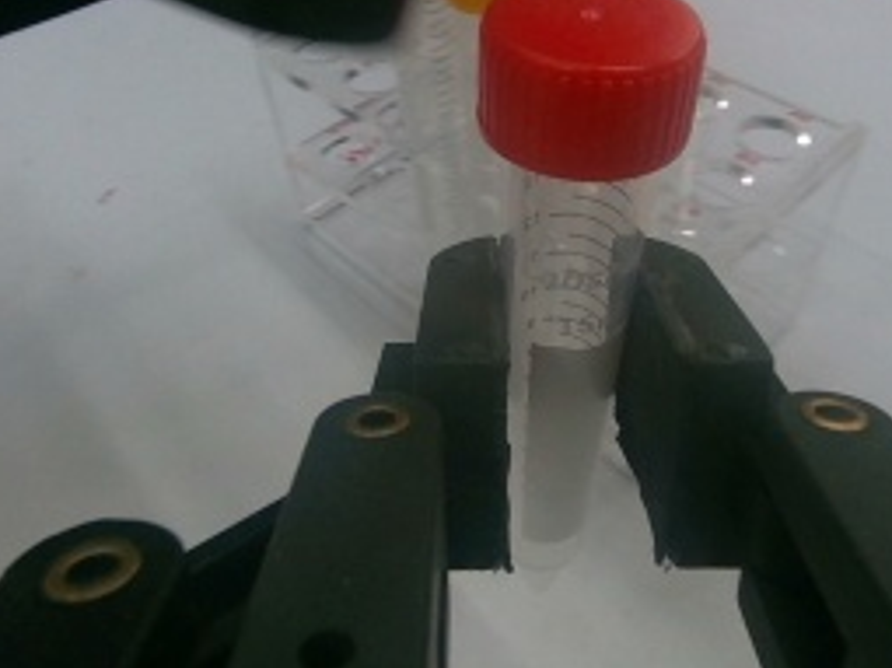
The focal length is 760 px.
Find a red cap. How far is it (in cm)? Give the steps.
Pixel: (592, 40)
Edges: (480, 78), (697, 78)
Span in pixels = 697 - 480 = 217 px
True span ≈ 1.7 cm
Depth = focal length * true span / span in pixels = 760 * 1.7 / 217 = 6.0 cm
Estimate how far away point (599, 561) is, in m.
0.191
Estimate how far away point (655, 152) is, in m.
0.061
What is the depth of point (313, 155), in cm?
25.0
